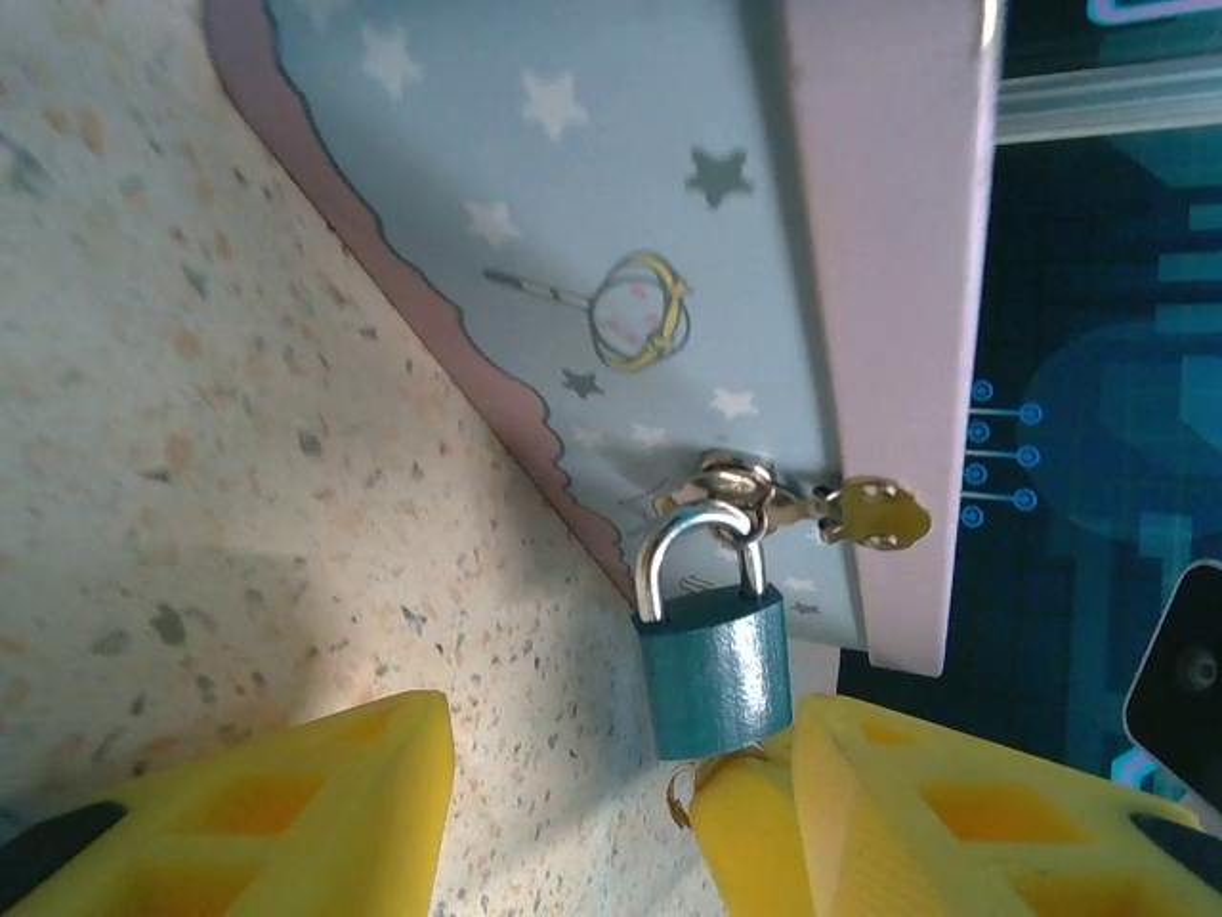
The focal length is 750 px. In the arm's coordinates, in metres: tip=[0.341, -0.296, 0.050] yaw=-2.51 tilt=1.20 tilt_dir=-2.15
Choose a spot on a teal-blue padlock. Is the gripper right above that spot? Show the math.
Teal-blue padlock: pixel (715, 648)
Where the gripper would land: (378, 678)
Gap right in the picture ≈ 0.029 m
Gap up in the picture ≈ 0.000 m
Picture right, in the arm's axes = (cos(yaw), sin(yaw)) = (cos(-2.51), sin(-2.51)) = (-0.807, -0.590)
Picture up, in the arm's axes = (-sin(yaw), cos(yaw)) = (0.590, -0.807)
Move = gap right × picture right + gap up × picture up = 0.029 × (-0.807, -0.590) + 0.000 × (0.590, -0.807) = (-0.023, -0.017) m
Target = tip + move = (0.341, -0.296) + (-0.023, -0.017) = (0.318, -0.313) m
Length of the move = √((-0.023)² + (-0.017)²) = 0.029 m
Lined up (within 0.02 m)? 0.029 ≥ 0.02, so no
